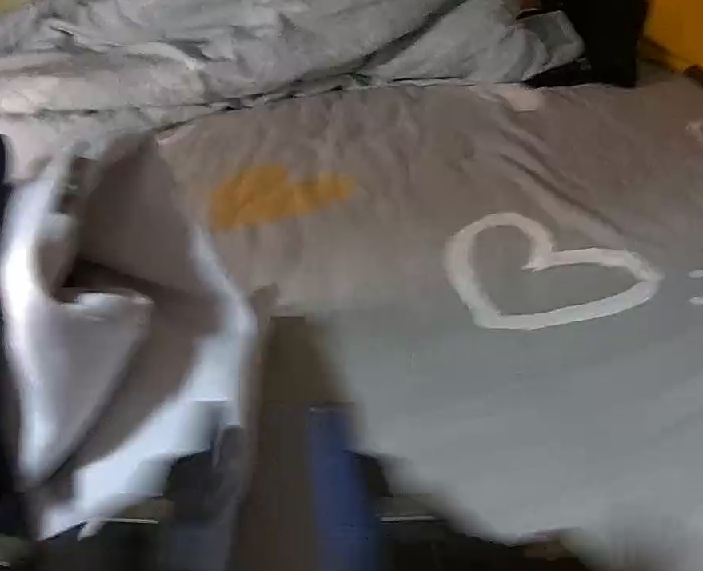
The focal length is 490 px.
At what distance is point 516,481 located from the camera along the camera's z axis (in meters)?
0.193

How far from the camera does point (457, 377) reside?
245mm

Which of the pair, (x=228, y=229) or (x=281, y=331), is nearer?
(x=281, y=331)

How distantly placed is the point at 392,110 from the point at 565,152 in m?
0.216

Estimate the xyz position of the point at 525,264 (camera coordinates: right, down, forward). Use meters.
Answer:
(0.113, -0.014, 0.305)

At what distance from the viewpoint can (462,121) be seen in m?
0.496

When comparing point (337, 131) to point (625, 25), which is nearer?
point (337, 131)

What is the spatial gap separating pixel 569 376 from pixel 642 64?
2.105ft

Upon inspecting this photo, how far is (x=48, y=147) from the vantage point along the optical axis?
572 millimetres

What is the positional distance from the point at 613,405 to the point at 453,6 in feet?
1.755

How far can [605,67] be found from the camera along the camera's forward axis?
0.543 m

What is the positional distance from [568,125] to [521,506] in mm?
405

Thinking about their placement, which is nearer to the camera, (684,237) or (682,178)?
(684,237)

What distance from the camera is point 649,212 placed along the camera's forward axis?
12.72 inches

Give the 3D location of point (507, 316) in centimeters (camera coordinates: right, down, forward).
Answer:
(9.0, 1.7, 27.2)

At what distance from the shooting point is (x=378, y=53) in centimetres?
58.7

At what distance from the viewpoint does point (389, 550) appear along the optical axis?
7.2 cm

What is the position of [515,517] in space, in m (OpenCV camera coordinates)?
(0.071, 0.094, 0.180)

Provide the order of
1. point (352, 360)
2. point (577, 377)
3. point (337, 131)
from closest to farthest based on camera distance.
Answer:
point (577, 377)
point (352, 360)
point (337, 131)

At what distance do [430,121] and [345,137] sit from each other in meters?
0.094

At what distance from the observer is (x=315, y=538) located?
0.616 ft

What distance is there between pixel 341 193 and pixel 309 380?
20.7 centimetres

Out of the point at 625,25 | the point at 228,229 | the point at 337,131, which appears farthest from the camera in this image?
the point at 625,25
